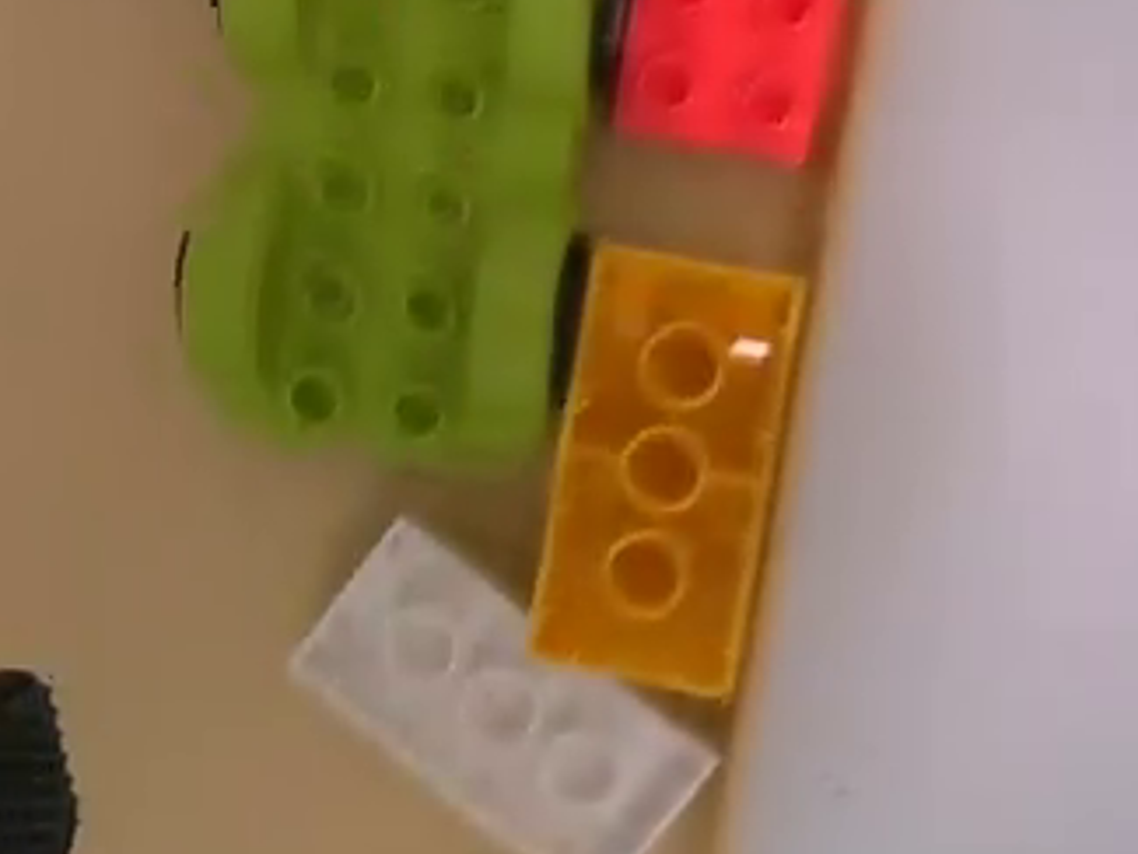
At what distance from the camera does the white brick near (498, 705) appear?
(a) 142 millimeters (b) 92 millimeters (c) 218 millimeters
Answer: c
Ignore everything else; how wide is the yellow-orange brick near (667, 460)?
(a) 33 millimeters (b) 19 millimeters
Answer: a
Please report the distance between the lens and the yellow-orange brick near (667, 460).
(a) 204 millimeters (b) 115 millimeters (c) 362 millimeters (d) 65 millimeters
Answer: a
